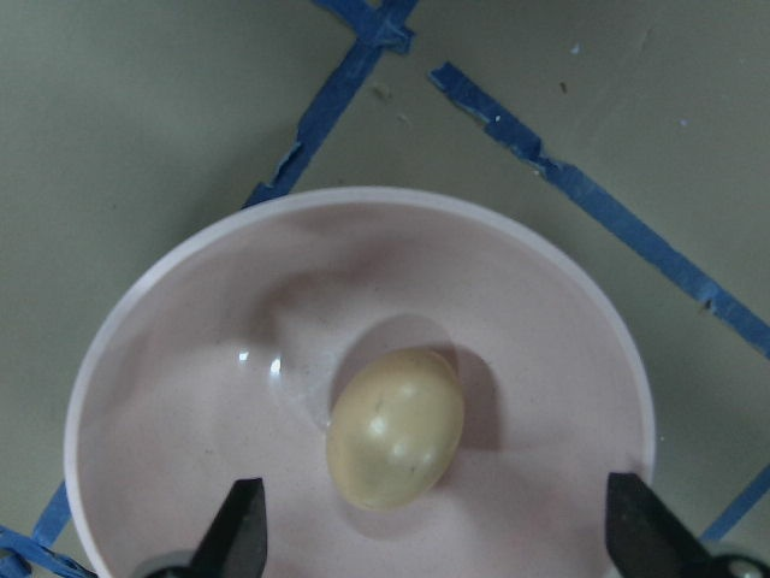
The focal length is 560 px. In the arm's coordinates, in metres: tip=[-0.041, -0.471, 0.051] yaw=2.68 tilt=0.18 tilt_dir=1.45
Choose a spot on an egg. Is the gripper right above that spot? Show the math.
Egg: at (394, 432)
Where the gripper would land: (424, 460)
Gap right in the picture ≈ -0.009 m
Gap up in the picture ≈ 0.010 m
Picture right, in the arm's axes = (cos(yaw), sin(yaw)) = (cos(2.68), sin(2.68)) = (-0.895, 0.445)
Picture up, in the arm's axes = (-sin(yaw), cos(yaw)) = (-0.445, -0.895)
Move = gap right × picture right + gap up × picture up = -0.009 × (-0.895, 0.445) + 0.010 × (-0.445, -0.895) = (0.004, -0.013) m
Target = tip + move = (-0.041, -0.471) + (0.004, -0.013) = (-0.037, -0.484) m
Distance to move = √(0.004² + (-0.013)²) = 0.014 m
Lined up (within 0.02 m)? 0.014 < 0.02, so yes
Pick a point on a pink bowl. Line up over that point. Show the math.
Pink bowl: at (214, 370)
Where the gripper would land: (424, 460)
Gap right in the picture ≈ -0.068 m
Gap up in the picture ≈ 0.024 m
Picture right, in the arm's axes = (cos(yaw), sin(yaw)) = (cos(2.68), sin(2.68)) = (-0.895, 0.445)
Picture up, in the arm's axes = (-sin(yaw), cos(yaw)) = (-0.445, -0.895)
Move = gap right × picture right + gap up × picture up = -0.068 × (-0.895, 0.445) + 0.024 × (-0.445, -0.895) = (0.050, -0.052) m
Target = tip + move = (-0.041, -0.471) + (0.050, -0.052) = (0.009, -0.523) m
Distance to move = √(0.050² + (-0.052)²) = 0.072 m
Lined up before the move (within 0.02 m)? 0.072 ≥ 0.02, so no
